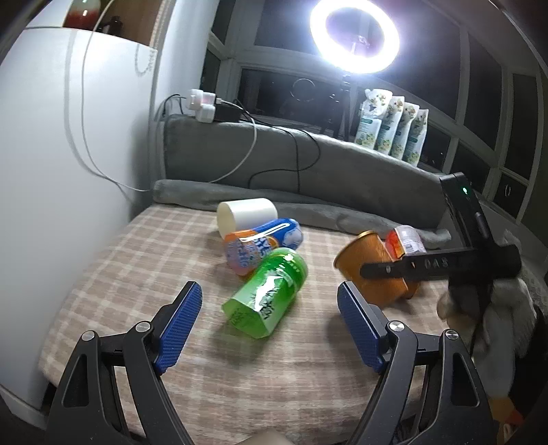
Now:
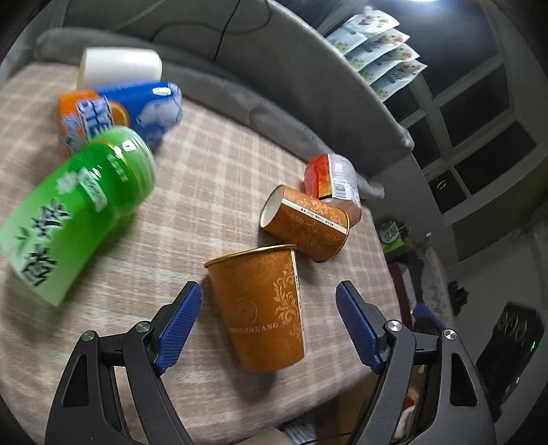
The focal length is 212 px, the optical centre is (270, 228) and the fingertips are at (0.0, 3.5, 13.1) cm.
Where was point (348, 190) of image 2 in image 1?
[414, 245]
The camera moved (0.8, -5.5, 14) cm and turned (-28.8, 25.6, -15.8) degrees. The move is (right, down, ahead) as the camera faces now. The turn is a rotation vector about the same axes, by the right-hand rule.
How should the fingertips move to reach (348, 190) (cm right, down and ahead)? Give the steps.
Same point in image 1: (414, 245)
Lens distortion: too large to triangulate
Estimated depth ≈ 26.1 cm
Right of the camera ≈ 10.3 cm
Down from the camera ≈ -5.0 cm
Offset = (right, down, depth) − fingertips = (10.3, -5.0, 26.1) − (0.0, 3.5, 13.1) = (10.3, -8.5, 13.0) cm
Between the fingers? no
